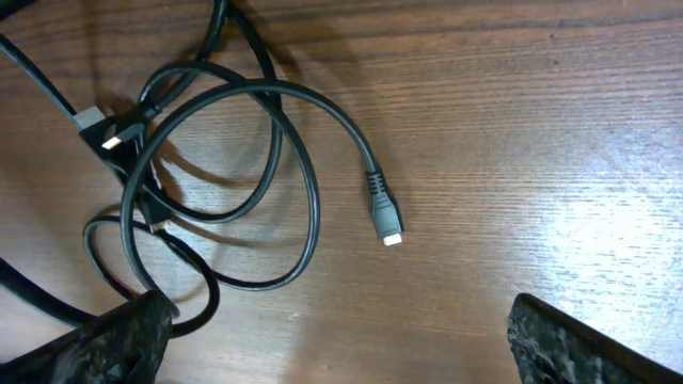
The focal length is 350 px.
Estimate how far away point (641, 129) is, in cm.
14.6
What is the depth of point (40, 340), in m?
0.380
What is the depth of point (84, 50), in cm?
19.2
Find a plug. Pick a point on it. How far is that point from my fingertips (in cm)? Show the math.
Where the fingertips would meet: pixel (337, 317), depth: about 9.5 cm
Plug: pixel (385, 218), depth: about 18.2 cm
Ahead = object depth - fingertip depth = 18.2 - 9.5 = 8.7 cm
Right of the fingertips: about 2.5 cm
Down from the fingertips: about -2.0 cm
Straight-line distance = sqrt(ahead^2 + right^2 + down^2) = sqrt(8.7^2 + 2.5^2 + (-2.0)^2) = 9.3 cm
